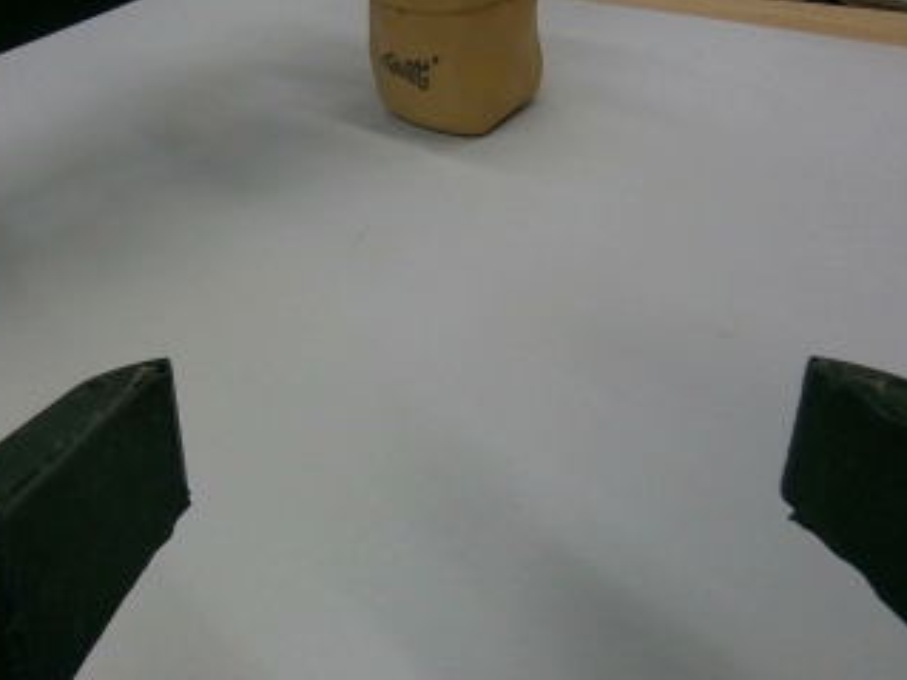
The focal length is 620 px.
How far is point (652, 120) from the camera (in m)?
0.282
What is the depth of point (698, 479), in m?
0.157
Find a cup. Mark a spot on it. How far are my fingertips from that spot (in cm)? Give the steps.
Where the fingertips would meet: pixel (474, 374), depth ≈ 11.2 cm
Cup: pixel (459, 64), depth ≈ 26.9 cm
Ahead = object depth − fingertip depth = 26.9 − 11.2 = 15.7 cm
Right of the fingertips ≈ 0.6 cm
Down from the fingertips ≈ -12.6 cm
Total distance = √(ahead² + right² + down²) = √(15.7² + 0.6² + (-12.6)²) = 20.1 cm
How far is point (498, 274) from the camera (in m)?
0.224
